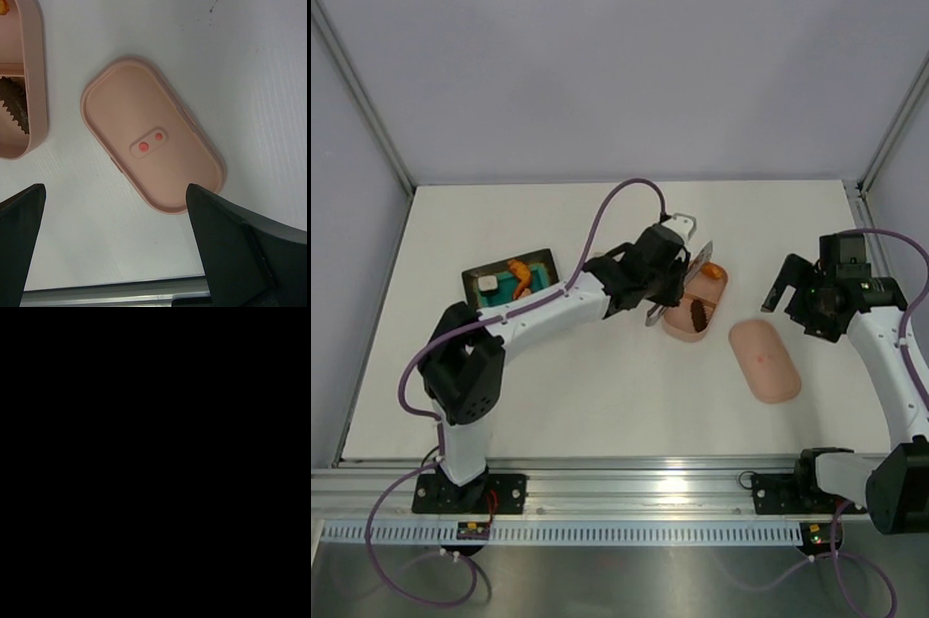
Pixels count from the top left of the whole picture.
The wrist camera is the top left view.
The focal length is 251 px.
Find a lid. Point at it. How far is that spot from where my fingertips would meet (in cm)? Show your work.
Where the fingertips would meet: at (114, 189), depth ~ 14.9 cm
Lid: at (153, 143), depth ~ 28.1 cm
Ahead = object depth - fingertip depth = 28.1 - 14.9 = 13.2 cm
Right of the fingertips ~ 4.2 cm
Down from the fingertips ~ -3.3 cm
Straight-line distance = sqrt(ahead**2 + right**2 + down**2) = sqrt(13.2**2 + 4.2**2 + (-3.3)**2) = 14.2 cm
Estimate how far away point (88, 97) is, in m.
0.285
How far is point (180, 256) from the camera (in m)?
0.327
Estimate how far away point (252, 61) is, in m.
0.231
